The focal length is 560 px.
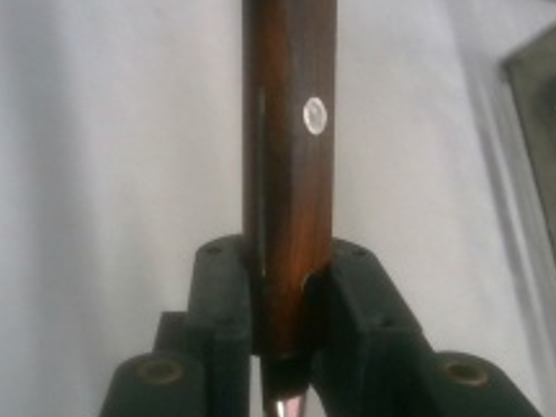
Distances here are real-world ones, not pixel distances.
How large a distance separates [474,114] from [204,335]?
7.73 inches

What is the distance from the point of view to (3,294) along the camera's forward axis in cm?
12.0

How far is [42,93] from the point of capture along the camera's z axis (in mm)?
141

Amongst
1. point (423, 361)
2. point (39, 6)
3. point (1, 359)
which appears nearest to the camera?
point (423, 361)

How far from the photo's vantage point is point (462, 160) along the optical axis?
223mm

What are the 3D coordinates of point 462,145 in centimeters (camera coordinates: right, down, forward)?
(7.1, -2.4, 22.6)

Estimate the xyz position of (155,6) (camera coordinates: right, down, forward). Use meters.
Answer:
(-0.037, -0.061, 0.170)

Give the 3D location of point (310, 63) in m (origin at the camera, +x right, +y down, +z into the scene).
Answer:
(0.004, -0.020, 0.079)

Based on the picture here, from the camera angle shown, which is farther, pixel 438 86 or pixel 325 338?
pixel 438 86

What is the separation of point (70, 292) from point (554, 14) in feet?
0.91

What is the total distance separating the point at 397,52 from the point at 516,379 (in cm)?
12.8

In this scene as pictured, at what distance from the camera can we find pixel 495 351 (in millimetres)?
198

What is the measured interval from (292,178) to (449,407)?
0.118 feet

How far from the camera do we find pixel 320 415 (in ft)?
0.49

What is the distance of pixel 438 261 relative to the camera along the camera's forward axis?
198 millimetres

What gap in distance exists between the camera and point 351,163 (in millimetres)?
191

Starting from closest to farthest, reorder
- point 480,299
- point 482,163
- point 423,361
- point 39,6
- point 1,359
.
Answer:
1. point 423,361
2. point 1,359
3. point 39,6
4. point 480,299
5. point 482,163

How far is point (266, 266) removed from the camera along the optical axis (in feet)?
0.27

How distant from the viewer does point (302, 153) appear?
80 millimetres

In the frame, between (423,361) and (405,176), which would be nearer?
(423,361)

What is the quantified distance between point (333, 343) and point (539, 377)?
15.7cm

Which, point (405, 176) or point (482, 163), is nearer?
point (405, 176)
